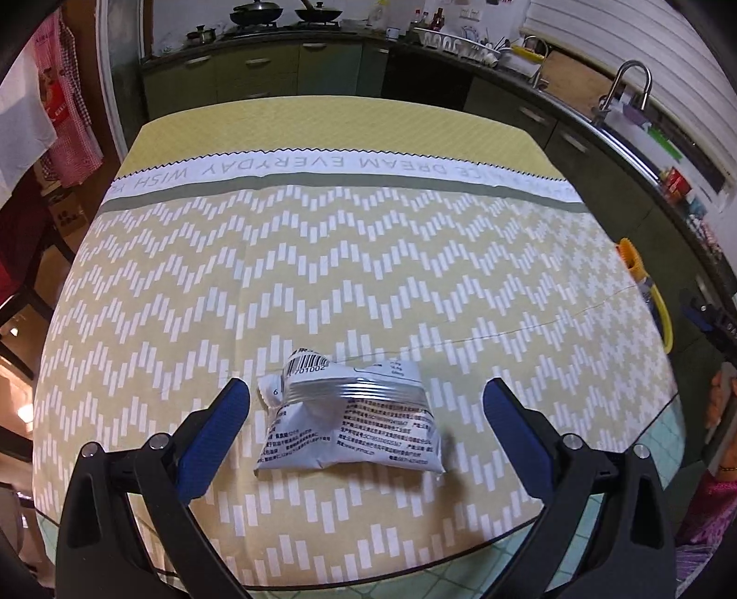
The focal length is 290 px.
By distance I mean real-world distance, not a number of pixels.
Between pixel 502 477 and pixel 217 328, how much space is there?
17.7 cm

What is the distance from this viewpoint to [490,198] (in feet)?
0.857

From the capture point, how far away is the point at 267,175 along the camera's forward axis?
22.8 centimetres

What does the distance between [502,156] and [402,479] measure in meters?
0.398

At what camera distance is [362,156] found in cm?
26.7

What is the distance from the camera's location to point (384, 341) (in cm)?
15.5

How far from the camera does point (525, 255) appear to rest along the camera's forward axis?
0.220 meters

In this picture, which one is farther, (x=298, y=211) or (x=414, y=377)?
(x=298, y=211)

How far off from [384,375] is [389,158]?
0.790 ft

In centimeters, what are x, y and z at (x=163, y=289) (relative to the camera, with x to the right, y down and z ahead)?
(-13.3, -0.7, 15.1)

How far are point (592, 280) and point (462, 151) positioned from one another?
220 mm

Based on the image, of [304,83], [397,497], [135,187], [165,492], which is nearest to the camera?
[165,492]

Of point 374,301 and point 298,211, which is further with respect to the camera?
point 298,211

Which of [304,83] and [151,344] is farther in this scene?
[304,83]

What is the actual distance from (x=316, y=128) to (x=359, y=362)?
0.278m

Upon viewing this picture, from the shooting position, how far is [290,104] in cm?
30.5

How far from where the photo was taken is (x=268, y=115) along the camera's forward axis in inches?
11.36

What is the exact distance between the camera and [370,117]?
31.5 cm

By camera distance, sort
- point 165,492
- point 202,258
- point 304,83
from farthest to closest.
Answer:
point 304,83, point 202,258, point 165,492

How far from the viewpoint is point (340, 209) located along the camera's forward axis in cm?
21.3

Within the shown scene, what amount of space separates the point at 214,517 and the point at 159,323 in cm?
11.4

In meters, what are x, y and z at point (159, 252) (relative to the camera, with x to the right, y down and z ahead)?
(-0.152, -0.035, 0.166)

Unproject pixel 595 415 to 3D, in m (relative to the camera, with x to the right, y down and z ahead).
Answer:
(0.162, 0.081, 0.142)
